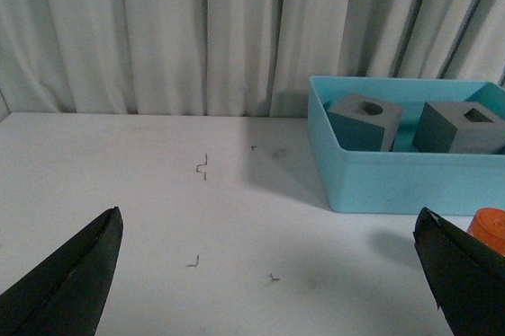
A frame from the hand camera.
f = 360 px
### The blue box at (x=437, y=190): how far in front of the fingers, along the direction the hand points?
Options: 0.467 metres | 0.274 metres
0.274 metres

### Find the gripper-frame vertical offset from the pointing axis to the orange cylinder at (x=493, y=225).
Options: up 0.183 metres | down 0.183 metres
down 0.183 metres

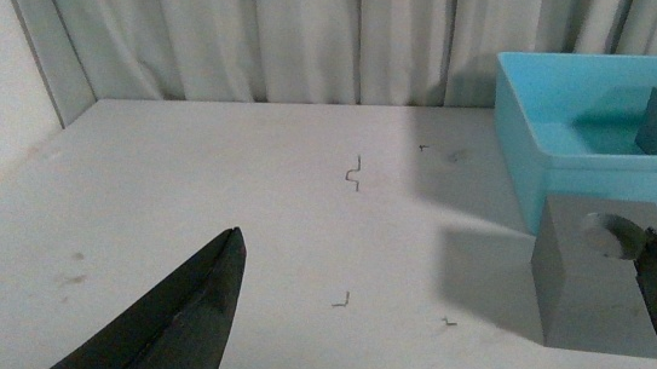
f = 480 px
### The rectangular-recess cube at (x=587, y=244): how far in front of the fingers, along the direction the hand points?
Options: 0.319 metres | 0.187 metres
0.187 metres

### Find the gripper-frame vertical offset from the pointing axis to the rectangular-recess cube at (x=587, y=244).
Options: up 0.179 metres | down 0.179 metres
down 0.179 metres

